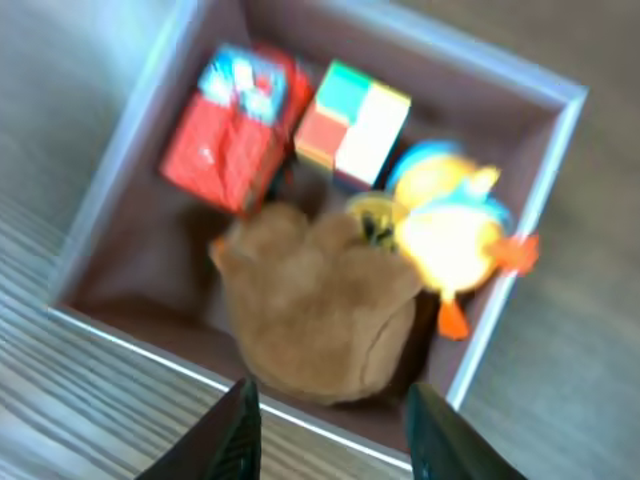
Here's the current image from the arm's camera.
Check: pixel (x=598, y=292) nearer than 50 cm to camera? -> yes
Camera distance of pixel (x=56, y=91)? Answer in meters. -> ~0.306 m
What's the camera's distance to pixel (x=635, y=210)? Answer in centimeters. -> ~29.0 cm
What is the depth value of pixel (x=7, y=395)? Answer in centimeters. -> ~29.4 cm
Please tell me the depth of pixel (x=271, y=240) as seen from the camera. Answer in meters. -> ~0.231 m
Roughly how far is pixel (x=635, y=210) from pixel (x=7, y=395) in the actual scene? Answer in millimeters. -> ~445 mm
